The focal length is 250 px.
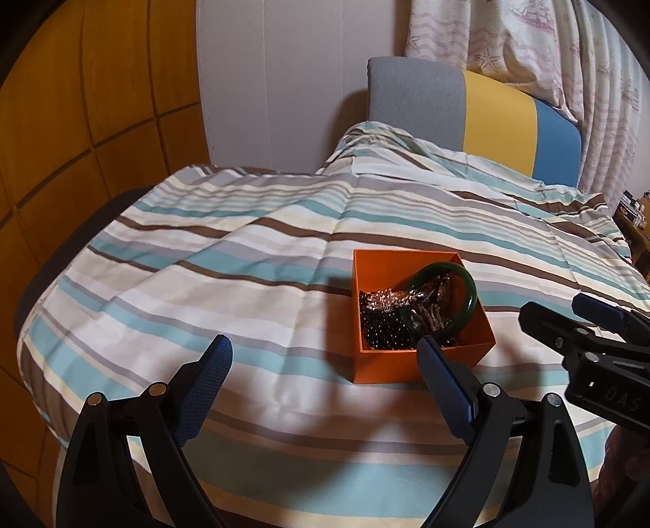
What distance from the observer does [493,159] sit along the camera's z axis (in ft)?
2.509

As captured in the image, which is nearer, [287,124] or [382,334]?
[382,334]

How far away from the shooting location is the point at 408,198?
38.6 cm

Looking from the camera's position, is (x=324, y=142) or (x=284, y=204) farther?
(x=324, y=142)

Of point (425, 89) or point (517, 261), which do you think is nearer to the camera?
point (517, 261)

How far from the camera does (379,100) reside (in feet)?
2.454

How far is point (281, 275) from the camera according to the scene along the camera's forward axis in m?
0.270

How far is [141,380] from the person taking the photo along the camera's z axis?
0.551 ft

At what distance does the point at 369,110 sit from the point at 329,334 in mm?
878

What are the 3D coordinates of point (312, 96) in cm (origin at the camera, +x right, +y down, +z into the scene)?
(-6.1, -87.4, 102.3)

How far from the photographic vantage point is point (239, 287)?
0.257 meters

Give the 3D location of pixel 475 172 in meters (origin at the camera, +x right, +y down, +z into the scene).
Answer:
(0.563, -0.373, 0.763)

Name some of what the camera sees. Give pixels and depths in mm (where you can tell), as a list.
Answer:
- dark green bangle [469, 293]
- striped cloth [228, 284]: 259 mm
- orange box [388, 366]: 156 mm

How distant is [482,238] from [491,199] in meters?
0.228

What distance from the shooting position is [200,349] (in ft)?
0.660

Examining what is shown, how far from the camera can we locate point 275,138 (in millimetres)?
1215

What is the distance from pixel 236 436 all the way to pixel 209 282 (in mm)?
171

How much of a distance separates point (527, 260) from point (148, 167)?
1.314 metres
